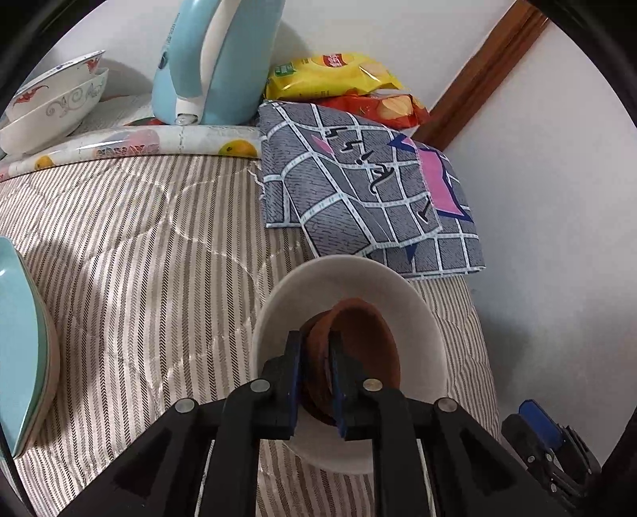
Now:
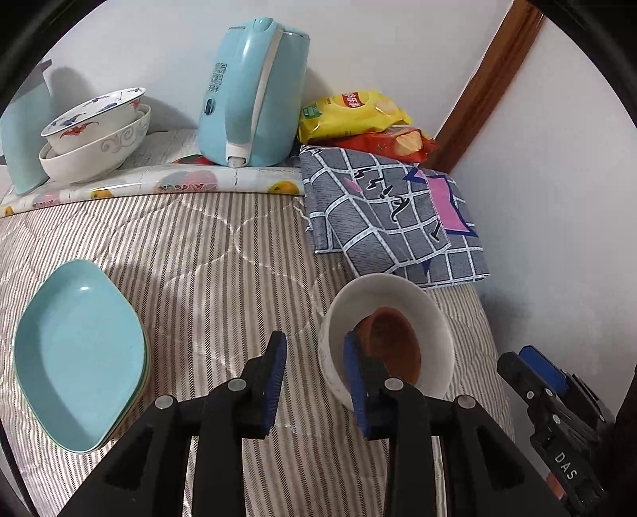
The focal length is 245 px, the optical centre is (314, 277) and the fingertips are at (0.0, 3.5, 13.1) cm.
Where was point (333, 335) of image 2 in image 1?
[271, 335]
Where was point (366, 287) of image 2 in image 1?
[326, 273]
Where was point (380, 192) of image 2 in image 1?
[358, 156]
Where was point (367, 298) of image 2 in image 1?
[327, 287]
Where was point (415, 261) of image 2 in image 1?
[398, 243]
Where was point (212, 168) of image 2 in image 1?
[157, 126]
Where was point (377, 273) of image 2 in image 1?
[344, 254]
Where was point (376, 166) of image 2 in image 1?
[354, 126]
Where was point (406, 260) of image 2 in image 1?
[386, 241]
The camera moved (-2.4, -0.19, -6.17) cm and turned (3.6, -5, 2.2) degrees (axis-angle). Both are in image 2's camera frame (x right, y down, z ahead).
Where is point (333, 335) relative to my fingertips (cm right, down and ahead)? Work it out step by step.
Same point in image 1: (271, 335)
Lens distortion: small
Corrected for the turn = (271, 335) rotated by (-3.6, 5, -2.2) degrees = (295, 352)
Disparity in x = 295 - 333 = -38 px
Pixels from centre = 295 - 314 = -19 px
Depth = (focal length * move right - pixels from centre * move ahead) / disparity = (245 * (-2.4) - (-19) * (-6.17)) / (-38) = (-588 - 117.23) / (-38) = -705.23 / (-38) = 18.6 cm
Right of the camera: about 1.4 cm
Down from the camera: about 4.6 cm
From the fingertips = (right, down, depth) - fingertips = (1.4, 4.6, 18.6) - (0.0, 3.5, 13.1) = (1.4, 1.1, 5.5) cm
Between the fingers? no
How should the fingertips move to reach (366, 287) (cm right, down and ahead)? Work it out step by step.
Same point in image 1: (326, 273)
Lens distortion: small
Corrected for the turn = (326, 273) rotated by (-3.6, 5, -2.2) degrees = (348, 288)
Disparity in x = 348 - 366 = -18 px
Pixels from centre = 348 - 314 = 34 px
Depth = (focal length * move right - pixels from centre * move ahead) / disparity = (245 * (-2.4) - 34 * (-6.17)) / (-18) = (-588 - (-209.78)) / (-18) = -378.22 / (-18) = 21.0 cm
Right of the camera = (x - centre x) * depth / focal length = (366 - 314) * 21.0 / 245 = 4.5 cm
Down from the camera = (y - centre y) * depth / focal length = (287 - 277) * 21.0 / 245 = 0.9 cm
From the fingertips = (right, down, depth) - fingertips = (4.5, 0.9, 21.0) - (0.0, 3.5, 13.1) = (4.5, -2.6, 7.9) cm
Between the fingers? no
